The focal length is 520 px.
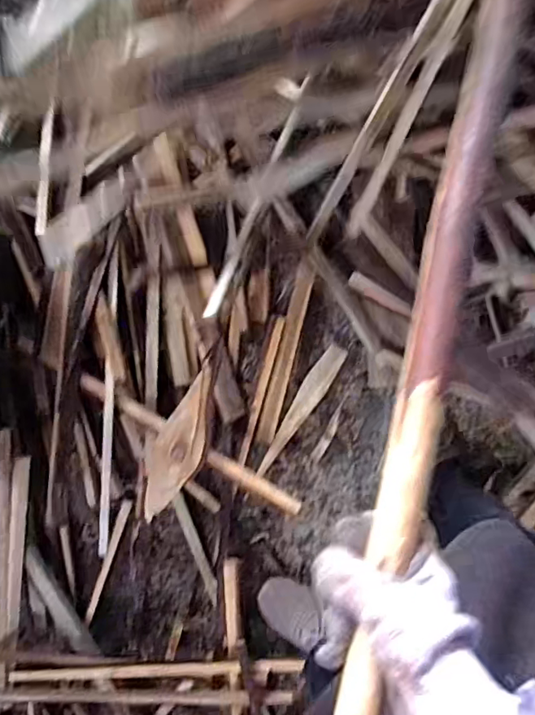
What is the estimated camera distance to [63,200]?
2.624ft

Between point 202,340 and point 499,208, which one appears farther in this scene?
point 202,340

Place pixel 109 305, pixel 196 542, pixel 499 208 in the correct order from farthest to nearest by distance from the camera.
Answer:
1. pixel 196 542
2. pixel 109 305
3. pixel 499 208

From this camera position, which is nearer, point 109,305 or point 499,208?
point 499,208

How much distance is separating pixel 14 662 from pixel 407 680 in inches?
34.45

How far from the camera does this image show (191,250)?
2.640 feet

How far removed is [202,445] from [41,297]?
1.115ft

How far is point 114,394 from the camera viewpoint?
31.67 inches

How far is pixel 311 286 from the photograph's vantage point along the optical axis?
0.842 metres

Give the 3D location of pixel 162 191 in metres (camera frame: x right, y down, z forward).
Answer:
(-0.161, -0.254, 0.803)

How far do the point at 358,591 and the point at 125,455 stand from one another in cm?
63.5

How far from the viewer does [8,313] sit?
0.853 meters

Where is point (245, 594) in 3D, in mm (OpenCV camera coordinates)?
(-37, 405, 898)

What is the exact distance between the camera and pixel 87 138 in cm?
78.4

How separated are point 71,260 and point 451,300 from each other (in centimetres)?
63.0

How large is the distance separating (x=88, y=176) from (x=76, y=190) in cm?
2.7

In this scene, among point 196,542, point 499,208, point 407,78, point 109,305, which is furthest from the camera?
point 196,542

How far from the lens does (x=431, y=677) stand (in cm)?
29.0

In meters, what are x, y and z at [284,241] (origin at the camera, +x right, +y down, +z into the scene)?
(0.028, -0.184, 0.832)

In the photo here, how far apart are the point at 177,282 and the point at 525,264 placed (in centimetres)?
50.3

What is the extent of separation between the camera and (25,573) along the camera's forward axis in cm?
88.7

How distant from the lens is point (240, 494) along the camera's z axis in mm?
892
